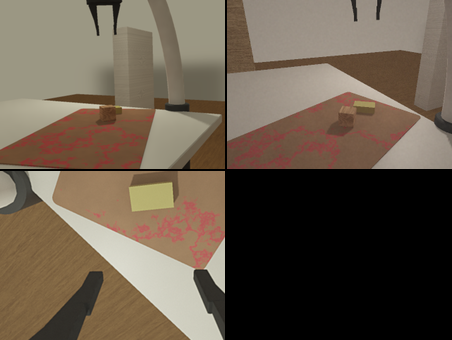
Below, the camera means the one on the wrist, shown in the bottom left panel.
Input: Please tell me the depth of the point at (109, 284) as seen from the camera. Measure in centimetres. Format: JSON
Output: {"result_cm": 120.7}
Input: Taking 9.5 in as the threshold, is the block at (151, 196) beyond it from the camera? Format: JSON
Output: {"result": true}
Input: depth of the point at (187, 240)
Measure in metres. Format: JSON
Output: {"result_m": 0.413}
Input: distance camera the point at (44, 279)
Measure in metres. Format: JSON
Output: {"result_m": 1.262}
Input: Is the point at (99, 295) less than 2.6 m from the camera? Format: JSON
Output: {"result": true}
